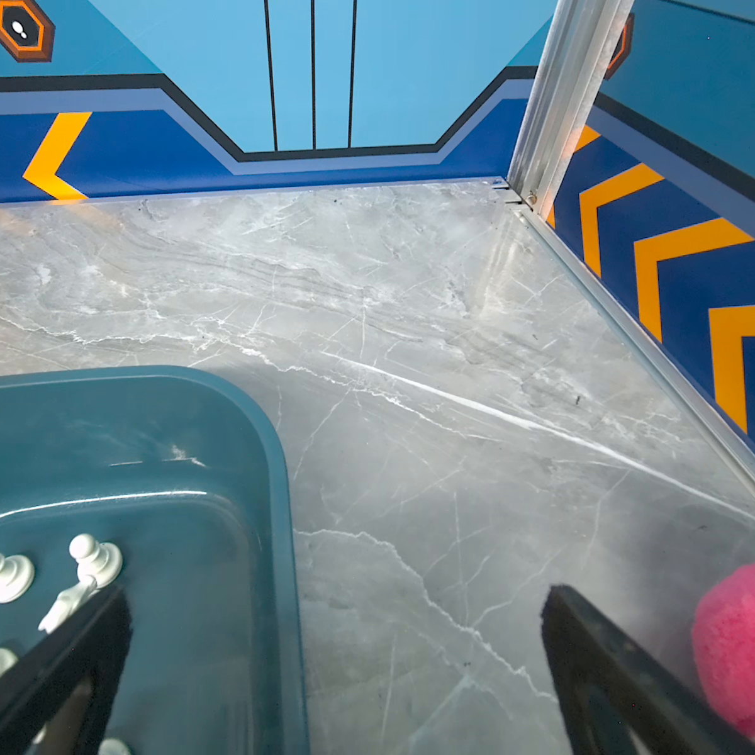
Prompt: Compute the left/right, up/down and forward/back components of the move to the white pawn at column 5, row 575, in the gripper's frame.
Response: 0.123 m left / 0.052 m down / 0.050 m forward.

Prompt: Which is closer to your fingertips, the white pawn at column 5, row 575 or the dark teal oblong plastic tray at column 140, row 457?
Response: The dark teal oblong plastic tray.

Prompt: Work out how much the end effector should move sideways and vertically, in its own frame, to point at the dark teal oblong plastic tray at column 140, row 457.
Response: 0.080 m left / 0.026 m down.

